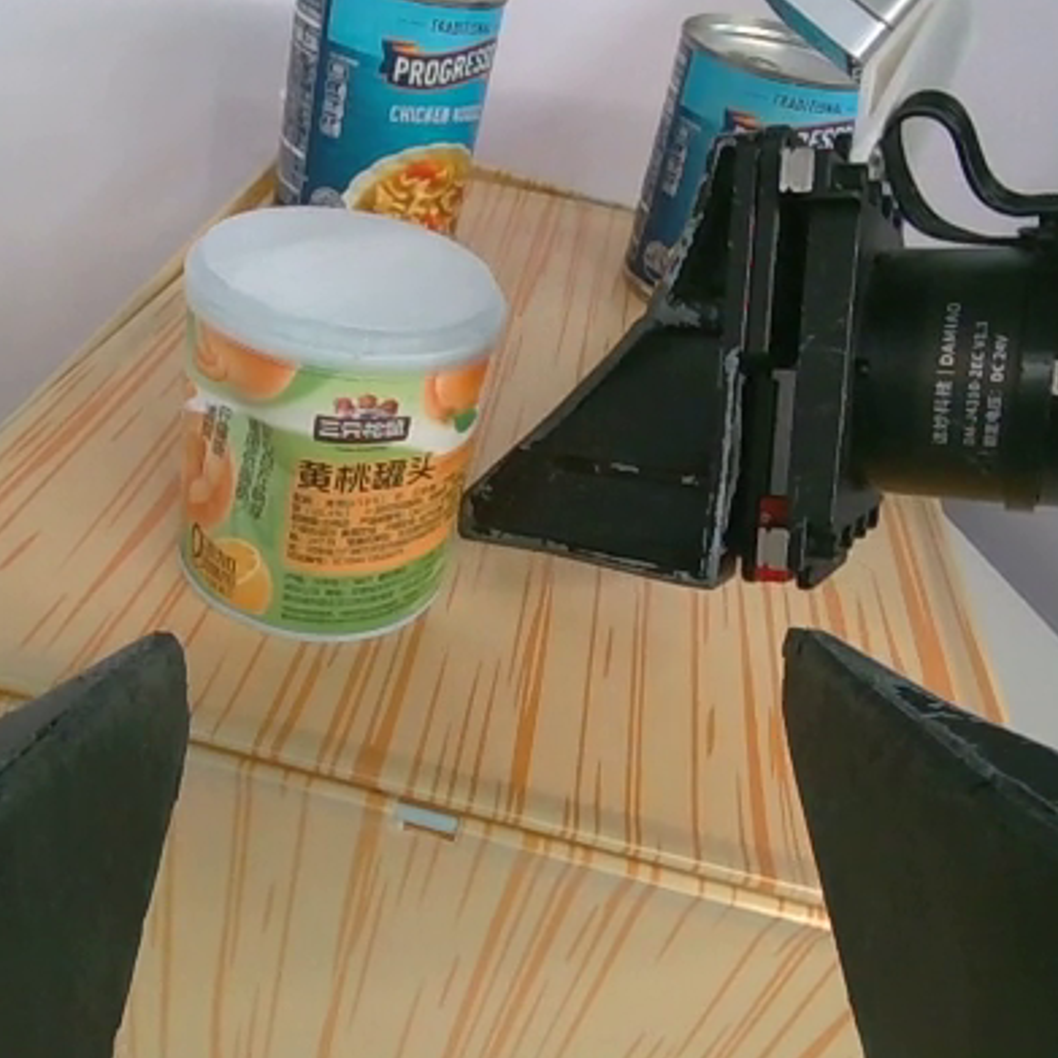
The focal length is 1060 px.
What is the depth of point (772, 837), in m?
0.246
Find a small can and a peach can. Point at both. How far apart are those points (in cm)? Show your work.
Small can: pixel (396, 25), depth ≈ 40.3 cm
Peach can: pixel (342, 326), depth ≈ 22.6 cm
Offset in the image plane ≈ 15.0 cm
Depth offset = 40.3 − 22.6 = 17.7 cm
Total distance = √(offset in the image plane² + depth offset²) = √(15.0² + 17.7²) = 23.2 cm
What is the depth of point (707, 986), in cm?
25.9
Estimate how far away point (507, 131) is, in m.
0.668
